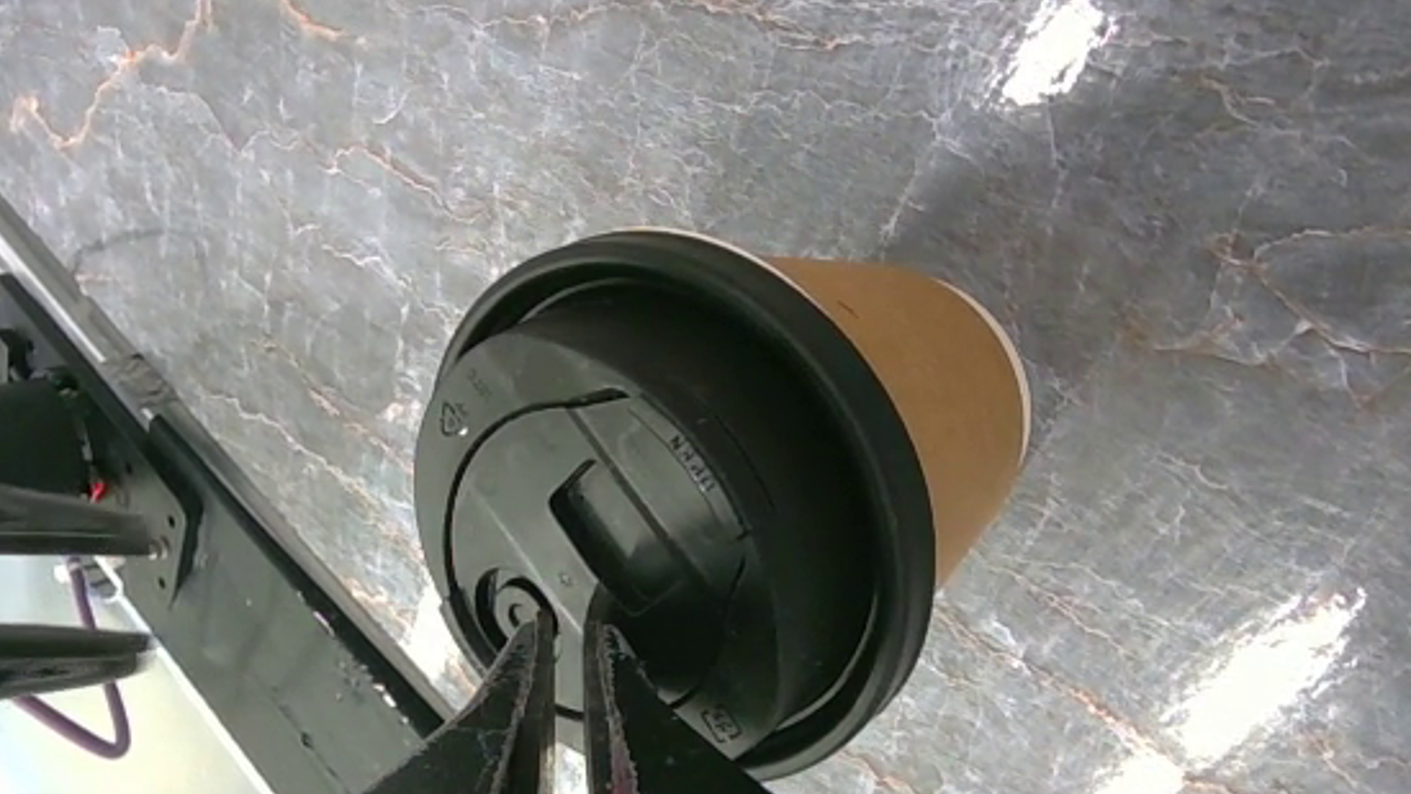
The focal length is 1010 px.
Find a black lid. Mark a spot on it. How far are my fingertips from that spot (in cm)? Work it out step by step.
Where the fingertips would meet: at (570, 647), depth ~ 14.9 cm
Black lid: at (659, 450), depth ~ 12.6 cm
Forward = object depth - fingertip depth = 12.6 - 14.9 = -2.3 cm
Right of the fingertips ~ 1.1 cm
Down from the fingertips ~ -2.8 cm
Distance = sqrt(forward**2 + right**2 + down**2) = sqrt((-2.3)**2 + 1.1**2 + (-2.8)**2) = 3.8 cm
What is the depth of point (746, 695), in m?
0.13
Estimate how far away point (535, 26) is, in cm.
26.1
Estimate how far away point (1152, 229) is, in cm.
18.2
